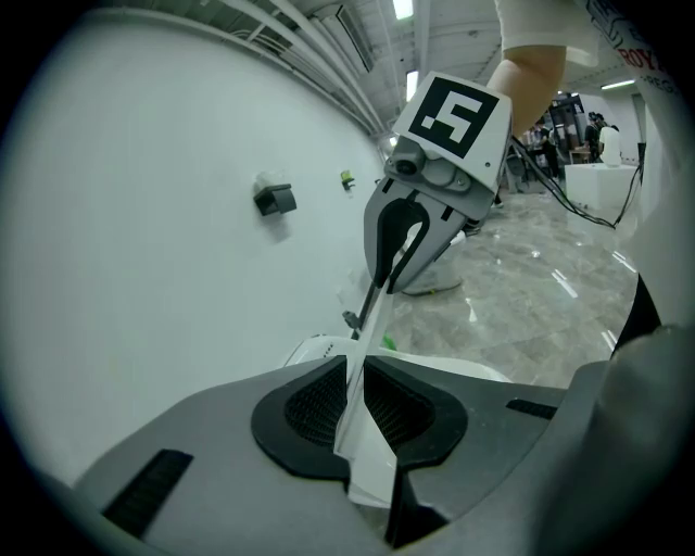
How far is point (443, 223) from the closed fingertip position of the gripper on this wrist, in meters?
0.122

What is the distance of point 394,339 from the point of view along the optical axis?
1.041m

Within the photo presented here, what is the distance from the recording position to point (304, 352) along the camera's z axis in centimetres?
38.9

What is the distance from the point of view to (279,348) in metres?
0.628

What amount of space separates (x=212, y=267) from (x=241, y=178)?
1.385 feet

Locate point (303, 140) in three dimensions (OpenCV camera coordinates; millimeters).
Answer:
(-384, -1053, 1052)

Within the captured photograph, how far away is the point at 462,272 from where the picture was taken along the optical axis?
4.322ft

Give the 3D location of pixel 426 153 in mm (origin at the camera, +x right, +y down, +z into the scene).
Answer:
(60, -99, 110)

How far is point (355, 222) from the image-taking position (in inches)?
63.86

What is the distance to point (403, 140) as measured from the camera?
0.372ft

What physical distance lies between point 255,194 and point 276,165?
285mm

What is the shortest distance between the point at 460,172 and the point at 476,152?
0.89 inches

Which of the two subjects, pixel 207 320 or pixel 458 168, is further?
pixel 207 320

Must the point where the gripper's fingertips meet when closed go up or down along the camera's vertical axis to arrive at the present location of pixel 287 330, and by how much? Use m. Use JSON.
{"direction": "down", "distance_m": 0.194}

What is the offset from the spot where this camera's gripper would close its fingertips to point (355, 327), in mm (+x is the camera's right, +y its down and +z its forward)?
(8, 219, 724)

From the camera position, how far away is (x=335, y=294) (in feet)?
3.490

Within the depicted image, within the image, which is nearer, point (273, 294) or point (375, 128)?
point (273, 294)

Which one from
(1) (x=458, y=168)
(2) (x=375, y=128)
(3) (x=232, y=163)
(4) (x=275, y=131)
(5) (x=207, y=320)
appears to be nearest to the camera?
(1) (x=458, y=168)

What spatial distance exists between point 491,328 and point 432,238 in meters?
1.031

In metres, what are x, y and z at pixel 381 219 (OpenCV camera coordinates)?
(0.030, -0.057, 0.164)

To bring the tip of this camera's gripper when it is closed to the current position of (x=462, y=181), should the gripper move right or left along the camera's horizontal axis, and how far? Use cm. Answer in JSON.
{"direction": "right", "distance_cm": 8.0}

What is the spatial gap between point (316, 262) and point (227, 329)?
1.967 ft

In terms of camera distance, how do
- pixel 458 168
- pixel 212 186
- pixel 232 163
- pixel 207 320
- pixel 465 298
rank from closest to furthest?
pixel 458 168, pixel 207 320, pixel 212 186, pixel 232 163, pixel 465 298

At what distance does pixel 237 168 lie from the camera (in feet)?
1.857

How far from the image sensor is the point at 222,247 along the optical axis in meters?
0.497

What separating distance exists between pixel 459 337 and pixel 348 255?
98.1cm

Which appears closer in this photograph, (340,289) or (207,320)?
(207,320)
